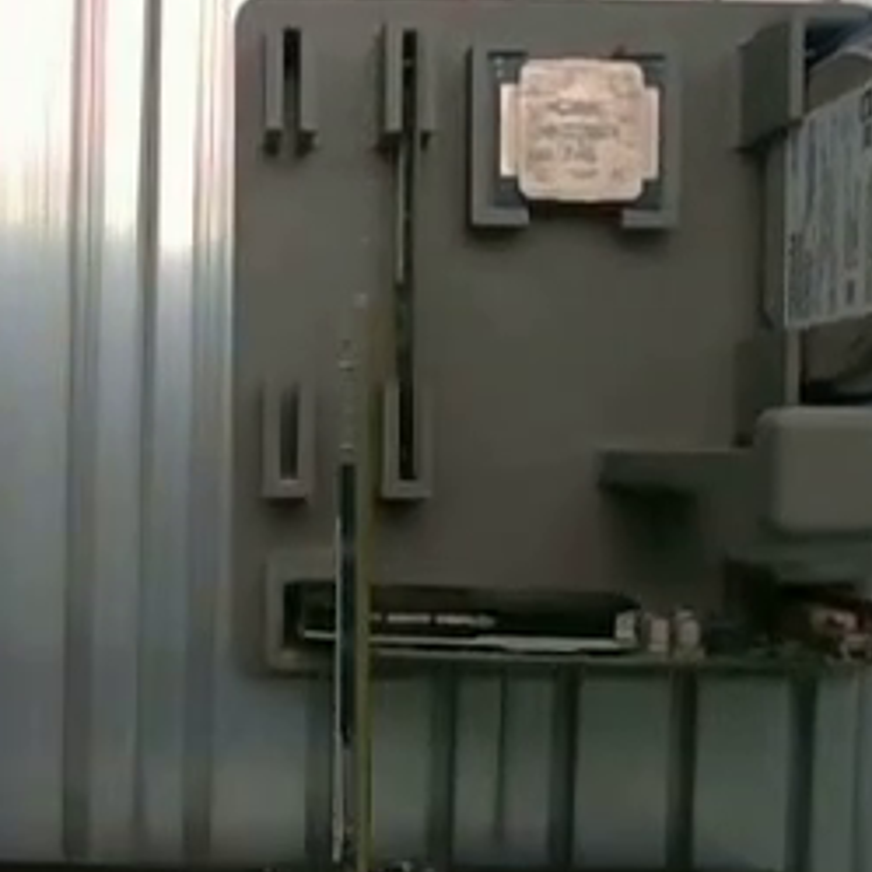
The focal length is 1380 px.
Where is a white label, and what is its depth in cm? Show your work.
Location: (852, 145)
Edges: (843, 321), (847, 93)
Size in the image = √((847 - 843)² + (321 - 93)²) = 228 px
Physical size ≈ 6.2 cm
Distance = focal length × physical size / size in the image = 1380 × 6.2 / 228 = 37.5 cm
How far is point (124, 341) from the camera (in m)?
0.44
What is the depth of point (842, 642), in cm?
37.2
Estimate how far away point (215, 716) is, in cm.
44.7
